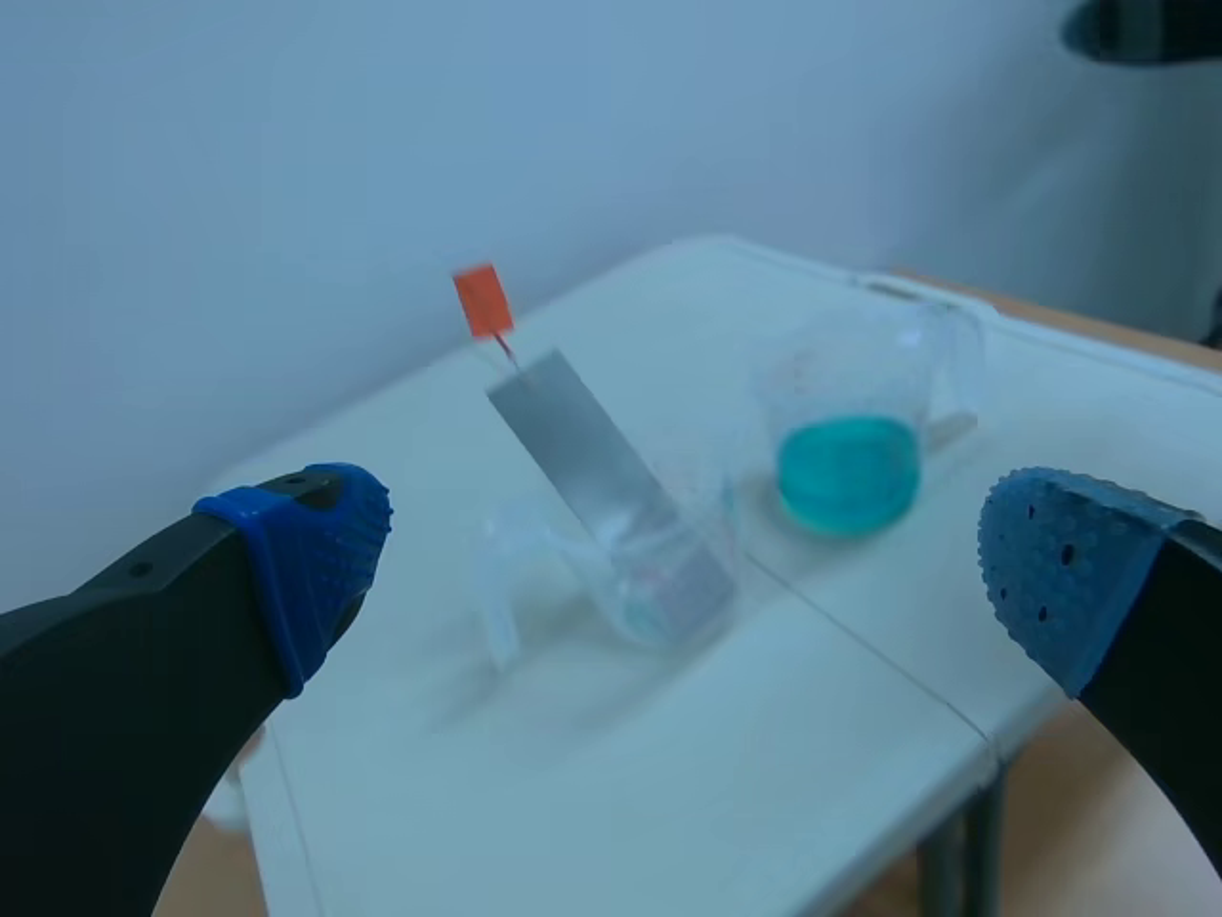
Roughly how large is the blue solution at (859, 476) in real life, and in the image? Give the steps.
Actual size ≈ 7.3 cm
Endpoints: (778, 476), (919, 476)
Apparent size = 919 − 778 = 141 px
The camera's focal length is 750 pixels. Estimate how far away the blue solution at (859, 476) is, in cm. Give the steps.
Depth = focal length × actual size / apparent size = 750 × 7.3 / 141 = 38.8 cm
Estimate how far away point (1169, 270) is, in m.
1.548
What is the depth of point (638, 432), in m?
0.523
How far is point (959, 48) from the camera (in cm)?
97.1
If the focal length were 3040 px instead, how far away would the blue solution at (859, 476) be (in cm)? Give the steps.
Depth = focal length × actual size / apparent size = 3040 × 7.3 / 141 = 157.4 cm
